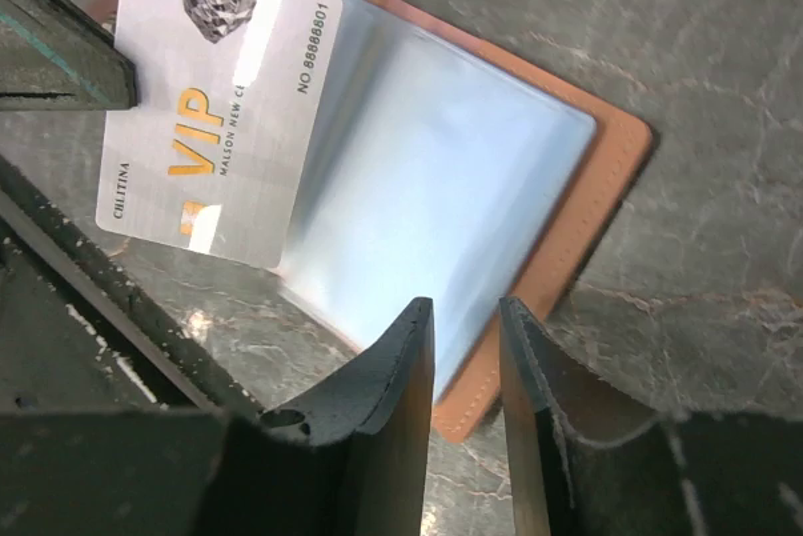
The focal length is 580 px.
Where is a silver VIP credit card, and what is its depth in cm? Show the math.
Location: (225, 26)
Endpoints: (137, 80), (313, 123)
Apparent size = sqrt((313 - 137)^2 + (123 - 80)^2) = 181 px
Real size: about 4.7 cm
Depth = focal length * real size / apparent size = 580 * 4.7 / 181 = 15.1 cm
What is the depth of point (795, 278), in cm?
13.3
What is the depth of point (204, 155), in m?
0.162
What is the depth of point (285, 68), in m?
0.156
